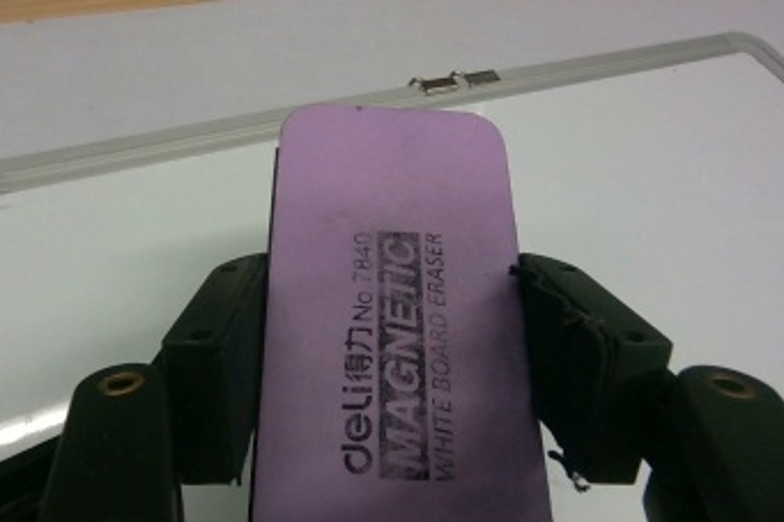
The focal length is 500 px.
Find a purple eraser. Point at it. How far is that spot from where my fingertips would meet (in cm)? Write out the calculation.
Where the fingertips would meet: at (387, 309), depth ≈ 11.4 cm
Purple eraser: at (401, 465), depth ≈ 7.7 cm
Ahead = object depth - fingertip depth = 7.7 - 11.4 = -3.7 cm
Right of the fingertips ≈ -0.1 cm
Down from the fingertips ≈ 2.2 cm
Distance = √(ahead² + right² + down²) = √((-3.7)² + (-0.1)² + 2.2²) = 4.3 cm
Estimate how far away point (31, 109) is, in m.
0.229
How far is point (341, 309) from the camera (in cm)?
8.6
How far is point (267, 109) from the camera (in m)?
0.242
